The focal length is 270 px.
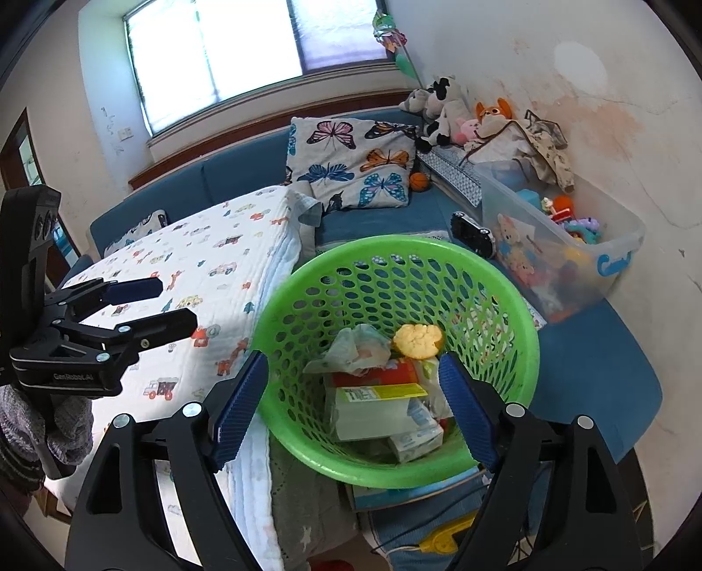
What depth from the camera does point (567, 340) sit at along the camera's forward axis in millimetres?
454

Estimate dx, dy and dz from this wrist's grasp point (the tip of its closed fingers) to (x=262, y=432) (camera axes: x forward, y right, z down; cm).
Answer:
(5.4, -7.3, 8.2)

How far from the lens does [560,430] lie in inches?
2.51

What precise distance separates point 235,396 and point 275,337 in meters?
0.187

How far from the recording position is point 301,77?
1490 millimetres

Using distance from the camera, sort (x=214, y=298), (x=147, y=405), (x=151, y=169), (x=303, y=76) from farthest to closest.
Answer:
(x=303, y=76) → (x=151, y=169) → (x=214, y=298) → (x=147, y=405)

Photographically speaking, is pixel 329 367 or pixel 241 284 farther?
pixel 241 284

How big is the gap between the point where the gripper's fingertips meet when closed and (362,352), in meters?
0.170

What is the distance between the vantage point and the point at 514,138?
0.649 m

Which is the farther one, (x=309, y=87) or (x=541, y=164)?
(x=309, y=87)

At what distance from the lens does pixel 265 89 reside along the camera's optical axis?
148.5 cm

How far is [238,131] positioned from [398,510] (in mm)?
1775

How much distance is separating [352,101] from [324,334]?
4.829ft

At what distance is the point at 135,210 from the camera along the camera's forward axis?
1.180 m

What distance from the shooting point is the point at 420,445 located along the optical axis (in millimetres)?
284

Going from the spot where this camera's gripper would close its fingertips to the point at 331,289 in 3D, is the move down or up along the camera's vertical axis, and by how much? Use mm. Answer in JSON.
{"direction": "up", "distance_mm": 29}

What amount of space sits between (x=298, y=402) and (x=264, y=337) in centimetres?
8.0

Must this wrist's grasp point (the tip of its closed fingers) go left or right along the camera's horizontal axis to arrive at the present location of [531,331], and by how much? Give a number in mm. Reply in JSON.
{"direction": "right", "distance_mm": 156}

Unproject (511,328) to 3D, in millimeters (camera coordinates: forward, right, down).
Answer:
(228, 153, 44)

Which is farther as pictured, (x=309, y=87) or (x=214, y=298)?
(x=309, y=87)

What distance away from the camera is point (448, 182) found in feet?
3.089

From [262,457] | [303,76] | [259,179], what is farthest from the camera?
[303,76]

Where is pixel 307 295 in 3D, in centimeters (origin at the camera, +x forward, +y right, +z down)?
(31.3, -5.3, 1.4)

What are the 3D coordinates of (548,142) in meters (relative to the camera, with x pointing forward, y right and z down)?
(0.534, 0.549, -0.396)

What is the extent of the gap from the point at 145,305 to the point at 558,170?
0.970m

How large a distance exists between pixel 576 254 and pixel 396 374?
0.403 metres

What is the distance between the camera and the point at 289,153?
1.116 m
